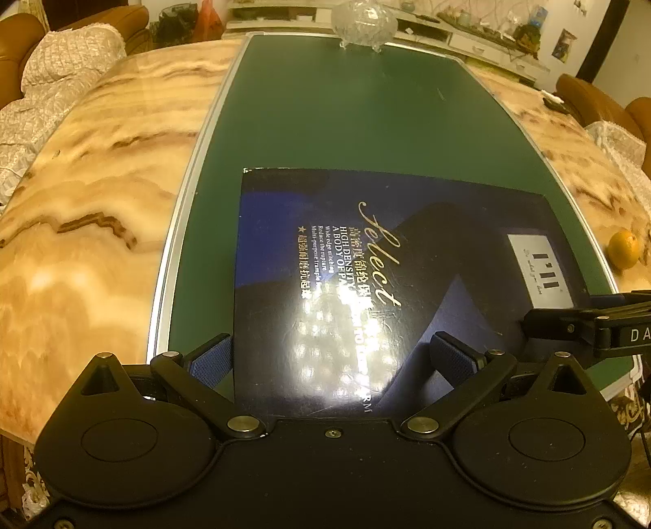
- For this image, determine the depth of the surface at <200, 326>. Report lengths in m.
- I'd estimate 0.217 m.
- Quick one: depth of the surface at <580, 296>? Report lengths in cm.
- Roughly 17.2 cm.
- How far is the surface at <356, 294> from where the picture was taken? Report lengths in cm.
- That's 14.7 cm.
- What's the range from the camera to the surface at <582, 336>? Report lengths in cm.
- Its depth is about 11.5 cm.
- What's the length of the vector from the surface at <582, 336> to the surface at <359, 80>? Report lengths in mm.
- They're about 506 mm apart.
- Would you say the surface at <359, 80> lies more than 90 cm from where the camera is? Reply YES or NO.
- NO
